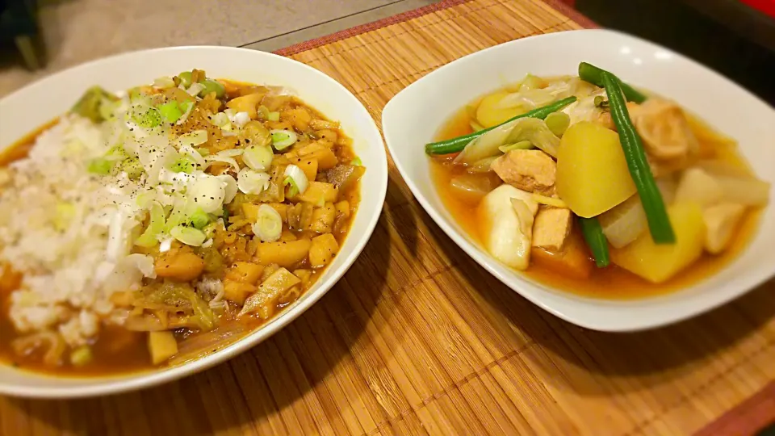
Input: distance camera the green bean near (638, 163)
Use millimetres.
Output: 314 mm.
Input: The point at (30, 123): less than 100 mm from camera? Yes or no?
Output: No.
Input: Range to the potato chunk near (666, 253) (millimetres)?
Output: 317 mm.
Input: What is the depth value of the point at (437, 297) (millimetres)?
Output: 346 mm.
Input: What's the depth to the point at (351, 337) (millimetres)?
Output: 328 mm.
